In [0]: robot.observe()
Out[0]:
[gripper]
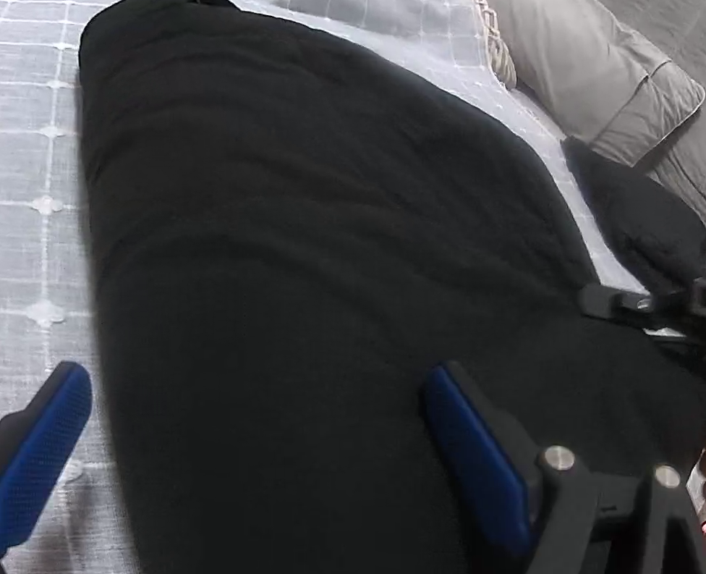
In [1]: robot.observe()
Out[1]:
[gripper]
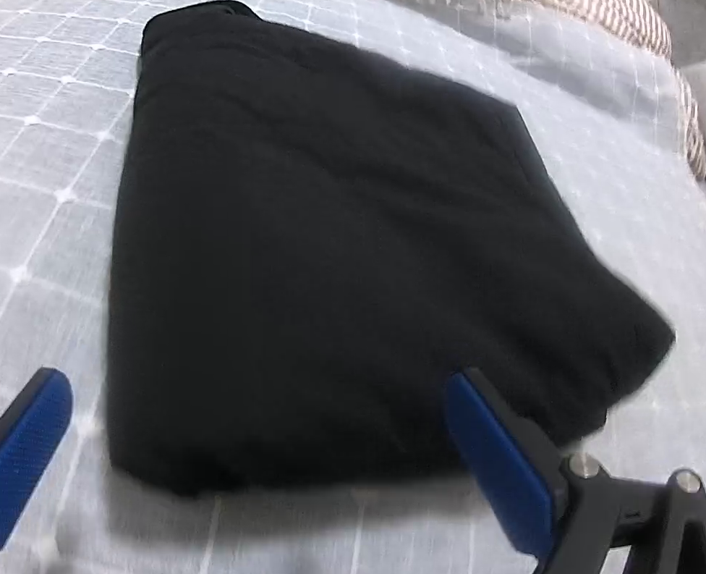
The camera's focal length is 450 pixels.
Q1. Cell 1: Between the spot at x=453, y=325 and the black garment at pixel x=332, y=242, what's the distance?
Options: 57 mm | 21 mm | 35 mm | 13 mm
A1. 57 mm

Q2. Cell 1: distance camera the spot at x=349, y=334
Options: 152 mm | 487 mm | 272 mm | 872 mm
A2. 152 mm

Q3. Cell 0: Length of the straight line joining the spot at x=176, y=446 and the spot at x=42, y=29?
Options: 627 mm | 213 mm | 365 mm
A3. 365 mm

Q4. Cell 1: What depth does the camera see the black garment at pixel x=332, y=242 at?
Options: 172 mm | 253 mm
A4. 172 mm

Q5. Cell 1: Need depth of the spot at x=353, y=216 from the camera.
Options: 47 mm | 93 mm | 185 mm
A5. 185 mm

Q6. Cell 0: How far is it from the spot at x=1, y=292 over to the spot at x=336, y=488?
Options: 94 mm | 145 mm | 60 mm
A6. 145 mm

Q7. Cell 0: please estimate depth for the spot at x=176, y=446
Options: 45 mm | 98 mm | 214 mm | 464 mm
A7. 98 mm

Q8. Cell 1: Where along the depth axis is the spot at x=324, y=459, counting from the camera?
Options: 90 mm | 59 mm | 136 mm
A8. 136 mm

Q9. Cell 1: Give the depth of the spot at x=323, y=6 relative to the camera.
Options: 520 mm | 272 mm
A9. 520 mm

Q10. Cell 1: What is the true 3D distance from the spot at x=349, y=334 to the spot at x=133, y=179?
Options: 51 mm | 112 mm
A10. 112 mm

